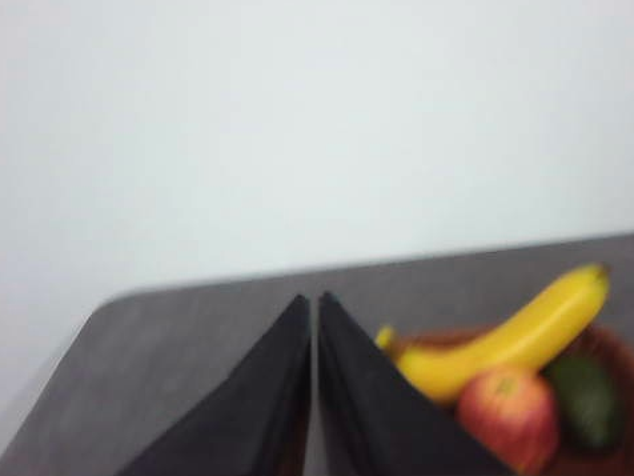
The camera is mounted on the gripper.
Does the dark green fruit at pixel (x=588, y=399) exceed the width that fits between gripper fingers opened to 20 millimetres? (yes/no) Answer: Yes
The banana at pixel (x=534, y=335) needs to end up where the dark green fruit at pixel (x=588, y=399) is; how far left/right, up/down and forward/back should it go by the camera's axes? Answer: 23 millimetres to the right / 34 millimetres down / 40 millimetres back
